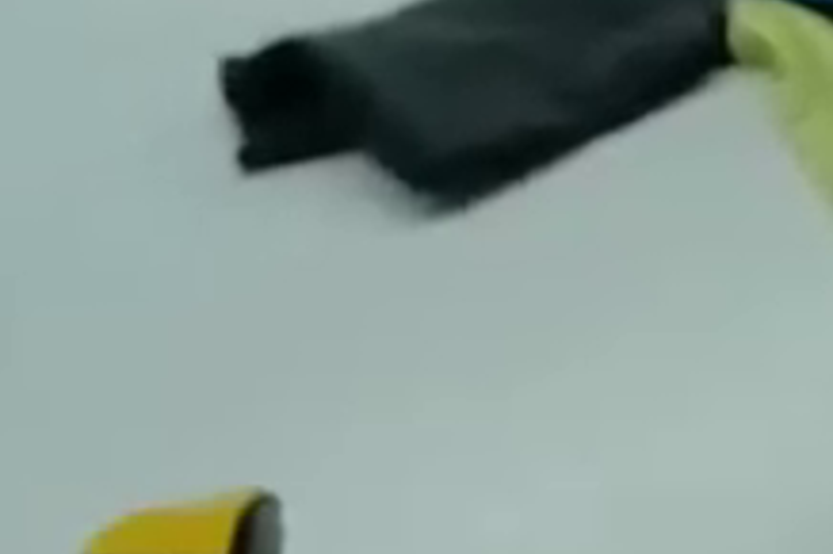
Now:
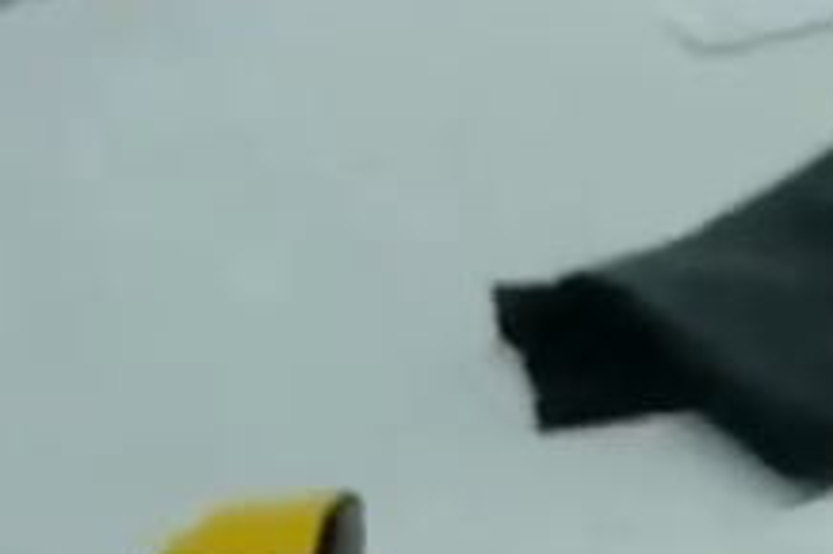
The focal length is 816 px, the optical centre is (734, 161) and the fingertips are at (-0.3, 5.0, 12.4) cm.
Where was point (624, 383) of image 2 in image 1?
[312, 129]
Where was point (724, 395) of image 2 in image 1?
[378, 129]
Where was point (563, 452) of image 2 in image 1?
[256, 191]
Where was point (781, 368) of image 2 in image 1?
[426, 104]
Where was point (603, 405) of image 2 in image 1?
[295, 150]
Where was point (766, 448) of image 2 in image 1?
[405, 170]
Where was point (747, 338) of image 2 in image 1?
[408, 82]
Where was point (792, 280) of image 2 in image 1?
[470, 40]
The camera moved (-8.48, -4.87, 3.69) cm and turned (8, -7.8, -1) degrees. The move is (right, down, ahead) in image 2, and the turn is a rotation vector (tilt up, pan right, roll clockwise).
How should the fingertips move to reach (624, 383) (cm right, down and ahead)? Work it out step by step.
In image 1: (312, 129)
Lens distortion: too large to triangulate
Depth by eye ≈ 26.3 cm
Right of the camera ≈ -3.7 cm
Down from the camera ≈ 7.4 cm
From the fingertips = (right, down, depth) - fingertips = (-3.7, 7.4, 26.3) - (-0.3, 5.0, 12.4) = (-3.4, 2.4, 13.9) cm
Between the fingers? no
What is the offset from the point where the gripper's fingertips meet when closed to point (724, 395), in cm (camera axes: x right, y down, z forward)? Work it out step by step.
In image 1: (378, 129)
Lens distortion: too large to triangulate
Depth by eye ≈ 24.8 cm
Right of the camera ≈ -0.3 cm
Down from the camera ≈ 7.3 cm
From the fingertips = (right, down, depth) - fingertips = (-0.3, 7.3, 24.8) - (-0.3, 5.0, 12.4) = (0.0, 2.3, 12.4) cm
Between the fingers? no
